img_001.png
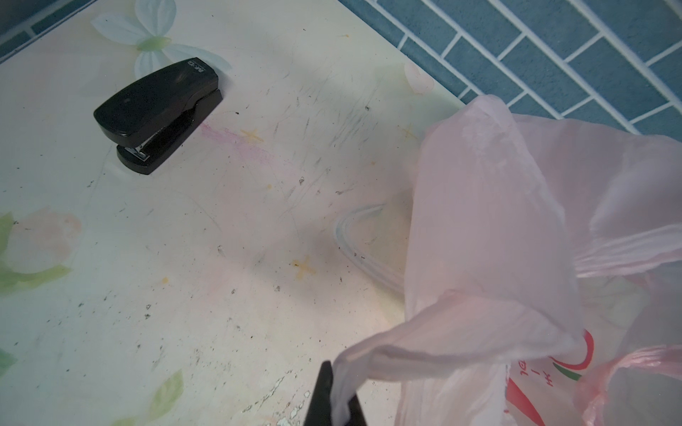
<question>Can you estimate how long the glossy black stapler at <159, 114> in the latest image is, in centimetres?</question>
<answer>10.1</answer>
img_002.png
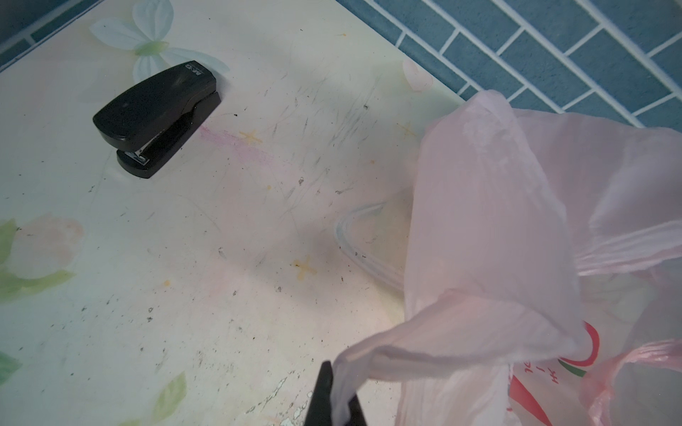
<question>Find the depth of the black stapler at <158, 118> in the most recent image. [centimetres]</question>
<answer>18.4</answer>
